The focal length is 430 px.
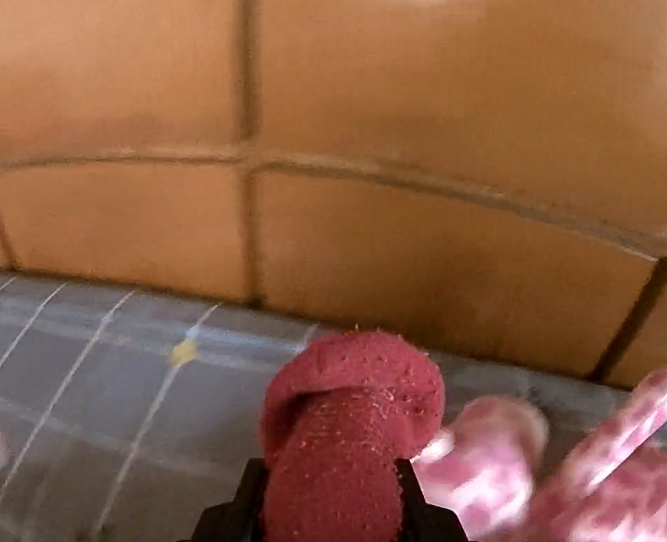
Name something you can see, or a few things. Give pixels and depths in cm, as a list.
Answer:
- grey checked bed cover (52, 374): 34.0 cm
- rolled dark red sock (338, 472): 8.5 cm
- pink-and-white spotted plush toy (596, 493): 17.9 cm

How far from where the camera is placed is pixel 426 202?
1.106ft

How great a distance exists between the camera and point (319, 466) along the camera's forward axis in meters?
0.09

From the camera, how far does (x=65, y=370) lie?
1.134 ft

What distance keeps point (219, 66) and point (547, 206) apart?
277 millimetres

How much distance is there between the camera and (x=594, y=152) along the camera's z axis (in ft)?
0.90

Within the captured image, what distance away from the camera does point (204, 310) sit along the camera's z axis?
41.7 centimetres

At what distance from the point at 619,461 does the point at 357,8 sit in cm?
33.0

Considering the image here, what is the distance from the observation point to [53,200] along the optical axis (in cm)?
41.1

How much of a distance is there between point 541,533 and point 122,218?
0.45 meters

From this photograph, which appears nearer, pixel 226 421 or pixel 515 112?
pixel 515 112

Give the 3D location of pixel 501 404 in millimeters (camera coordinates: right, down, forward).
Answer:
(115, 87, 265)

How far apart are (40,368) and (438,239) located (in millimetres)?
395

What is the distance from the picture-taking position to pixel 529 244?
0.34 metres

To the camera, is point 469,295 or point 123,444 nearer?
point 123,444

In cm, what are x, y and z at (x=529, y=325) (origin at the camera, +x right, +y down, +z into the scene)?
(18.9, 4.6, 38.0)

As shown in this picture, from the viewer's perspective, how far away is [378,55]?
0.28 meters

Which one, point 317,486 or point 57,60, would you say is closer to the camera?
point 317,486
